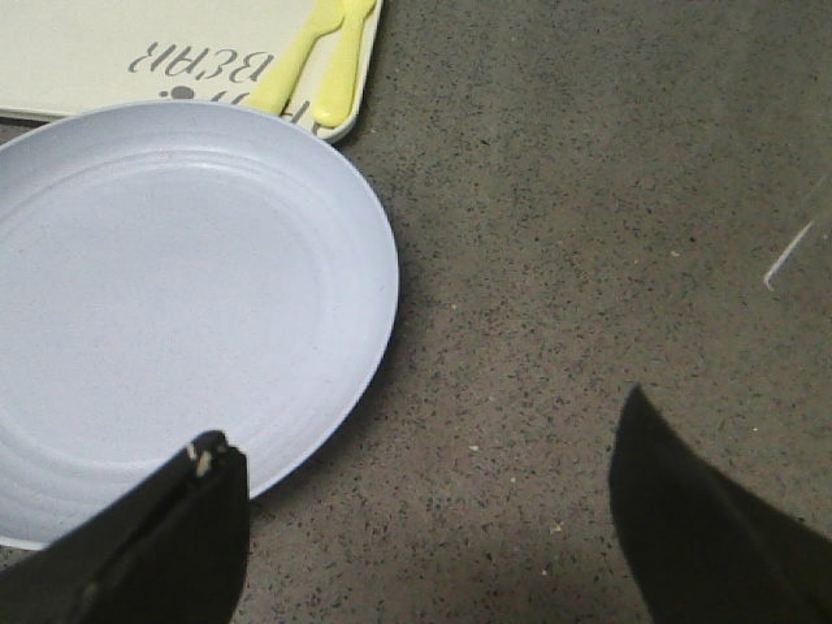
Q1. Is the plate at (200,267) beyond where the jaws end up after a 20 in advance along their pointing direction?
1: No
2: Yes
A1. 1

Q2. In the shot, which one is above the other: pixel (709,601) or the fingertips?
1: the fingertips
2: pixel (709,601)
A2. 1

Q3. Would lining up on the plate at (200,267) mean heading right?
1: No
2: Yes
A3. 1

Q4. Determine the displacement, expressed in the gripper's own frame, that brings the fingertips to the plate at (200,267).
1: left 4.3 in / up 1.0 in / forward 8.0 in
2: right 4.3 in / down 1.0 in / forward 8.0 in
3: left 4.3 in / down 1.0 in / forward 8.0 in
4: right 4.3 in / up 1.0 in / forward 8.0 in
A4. 3

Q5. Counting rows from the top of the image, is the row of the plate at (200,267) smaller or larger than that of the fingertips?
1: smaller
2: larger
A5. 1

